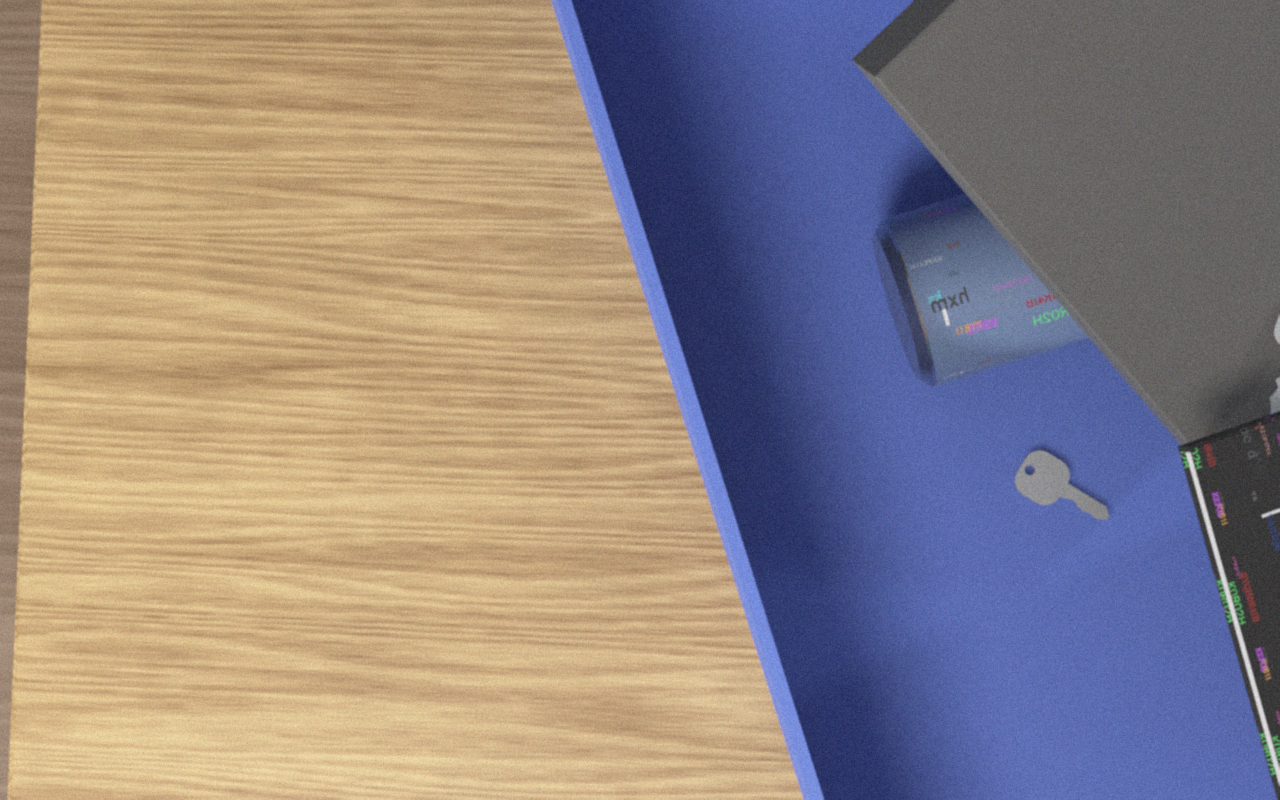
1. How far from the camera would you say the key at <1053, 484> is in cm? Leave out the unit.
121.3
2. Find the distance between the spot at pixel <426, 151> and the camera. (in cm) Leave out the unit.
122.1
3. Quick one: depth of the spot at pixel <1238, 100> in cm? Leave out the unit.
110.8
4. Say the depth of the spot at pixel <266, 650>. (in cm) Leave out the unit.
121.8
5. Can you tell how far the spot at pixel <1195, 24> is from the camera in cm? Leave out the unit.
109.0
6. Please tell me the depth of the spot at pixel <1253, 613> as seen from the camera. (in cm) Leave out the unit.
112.2
